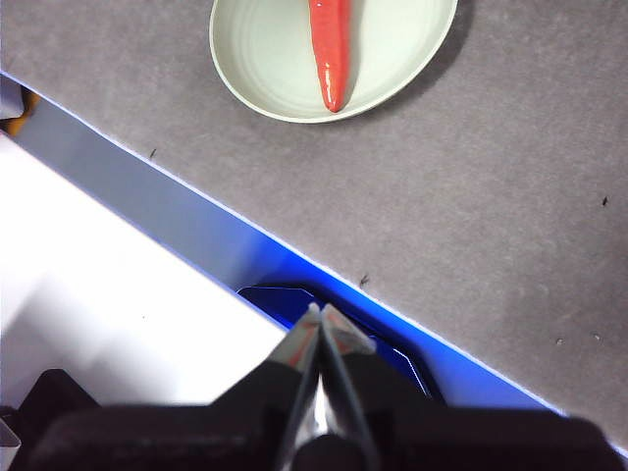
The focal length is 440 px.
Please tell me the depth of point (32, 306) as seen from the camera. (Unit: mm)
402
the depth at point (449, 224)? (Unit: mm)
306
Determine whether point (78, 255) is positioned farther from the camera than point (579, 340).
Yes.
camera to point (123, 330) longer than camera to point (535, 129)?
Yes.
